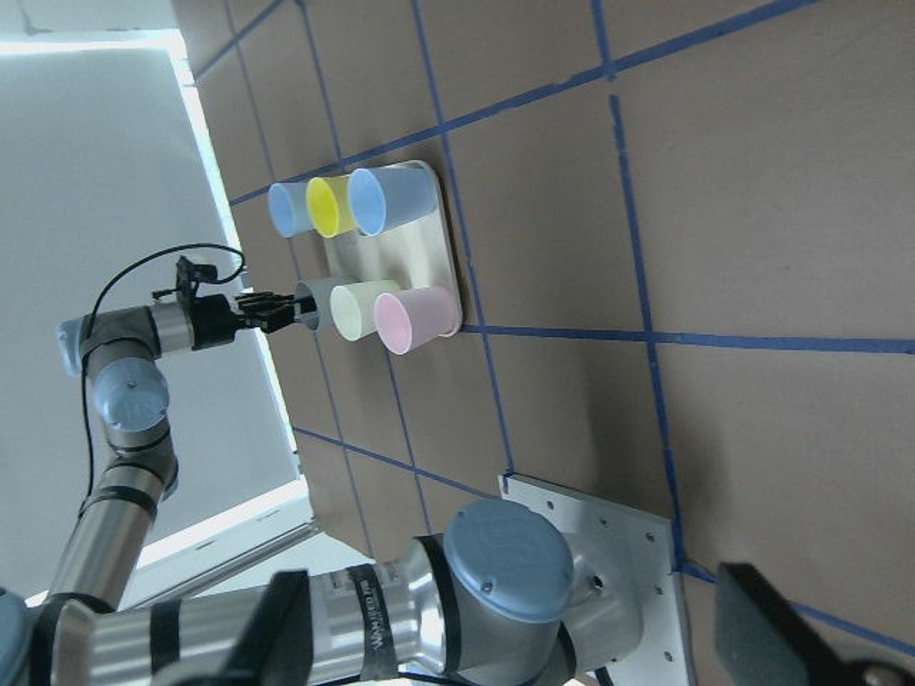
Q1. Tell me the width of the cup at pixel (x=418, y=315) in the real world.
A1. 6.6 cm

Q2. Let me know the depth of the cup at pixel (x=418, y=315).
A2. 78.1 cm

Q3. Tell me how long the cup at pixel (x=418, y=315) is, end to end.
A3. 10.0 cm

